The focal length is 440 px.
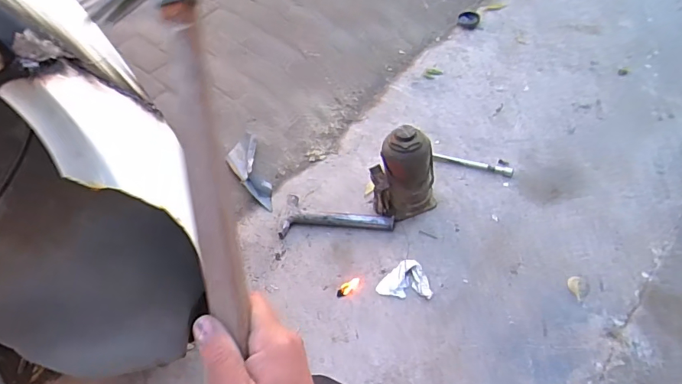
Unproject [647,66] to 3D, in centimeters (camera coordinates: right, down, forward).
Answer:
(92.8, -38.1, 133.6)

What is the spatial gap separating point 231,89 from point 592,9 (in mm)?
1257

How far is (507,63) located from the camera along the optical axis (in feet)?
4.70

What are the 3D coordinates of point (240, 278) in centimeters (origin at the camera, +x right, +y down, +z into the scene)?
(-7.9, 6.8, 34.6)

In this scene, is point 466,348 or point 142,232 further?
point 466,348

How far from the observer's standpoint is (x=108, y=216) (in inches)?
23.73

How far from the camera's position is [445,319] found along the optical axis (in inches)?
35.39

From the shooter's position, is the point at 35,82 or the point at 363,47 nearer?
the point at 35,82

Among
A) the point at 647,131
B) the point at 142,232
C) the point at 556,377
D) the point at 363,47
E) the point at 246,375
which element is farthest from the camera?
the point at 363,47

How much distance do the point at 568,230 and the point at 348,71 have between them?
83.7 centimetres

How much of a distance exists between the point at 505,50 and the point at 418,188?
2.415ft

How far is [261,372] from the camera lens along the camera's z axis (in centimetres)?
32.9

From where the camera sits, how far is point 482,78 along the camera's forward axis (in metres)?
1.40

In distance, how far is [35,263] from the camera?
56.9 centimetres

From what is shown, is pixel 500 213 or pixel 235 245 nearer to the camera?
pixel 235 245

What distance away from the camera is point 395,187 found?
1025mm

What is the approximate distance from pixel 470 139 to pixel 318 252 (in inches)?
21.16

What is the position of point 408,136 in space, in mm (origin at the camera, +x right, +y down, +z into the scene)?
(147, -120, 954)

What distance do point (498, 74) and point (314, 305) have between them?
3.089 feet

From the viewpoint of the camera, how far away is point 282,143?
129.9cm

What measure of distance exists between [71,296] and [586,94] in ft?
4.46

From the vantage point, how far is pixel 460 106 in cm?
132.6

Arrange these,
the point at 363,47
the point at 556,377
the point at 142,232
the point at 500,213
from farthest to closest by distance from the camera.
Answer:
the point at 363,47 > the point at 500,213 > the point at 556,377 > the point at 142,232
